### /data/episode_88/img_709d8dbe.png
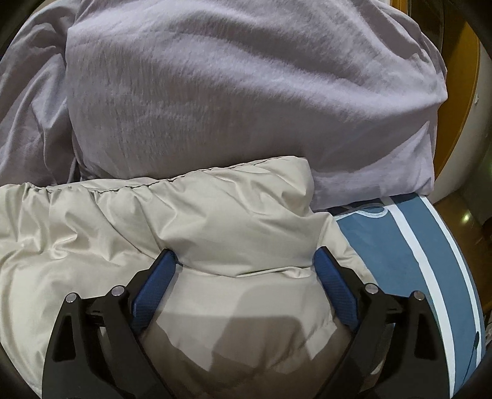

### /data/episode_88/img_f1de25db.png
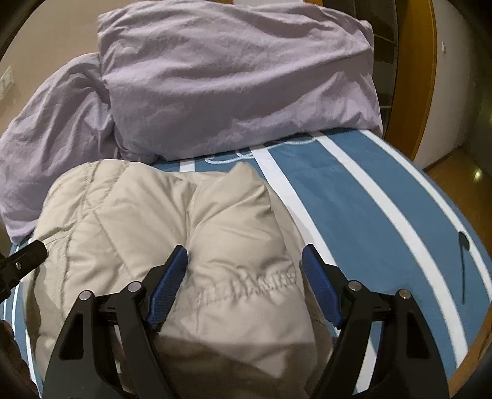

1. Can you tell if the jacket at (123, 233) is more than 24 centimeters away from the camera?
No
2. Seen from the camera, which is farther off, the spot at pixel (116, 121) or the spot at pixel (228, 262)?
The spot at pixel (116, 121)
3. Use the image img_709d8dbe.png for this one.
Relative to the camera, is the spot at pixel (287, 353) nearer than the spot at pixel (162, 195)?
Yes
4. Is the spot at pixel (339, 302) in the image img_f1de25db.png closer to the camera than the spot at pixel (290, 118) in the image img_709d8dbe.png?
Yes
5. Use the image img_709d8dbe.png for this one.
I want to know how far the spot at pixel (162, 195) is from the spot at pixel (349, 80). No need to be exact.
Approx. 16 centimeters
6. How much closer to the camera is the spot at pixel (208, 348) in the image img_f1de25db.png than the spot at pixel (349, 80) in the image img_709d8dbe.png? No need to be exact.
5 centimeters
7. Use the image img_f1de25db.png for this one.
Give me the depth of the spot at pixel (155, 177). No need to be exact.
Approx. 17 centimeters
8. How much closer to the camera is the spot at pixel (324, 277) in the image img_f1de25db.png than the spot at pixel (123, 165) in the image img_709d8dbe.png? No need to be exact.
6 centimeters
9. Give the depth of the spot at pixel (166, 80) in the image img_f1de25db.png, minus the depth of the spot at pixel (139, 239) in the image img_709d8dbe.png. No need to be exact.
13 centimeters
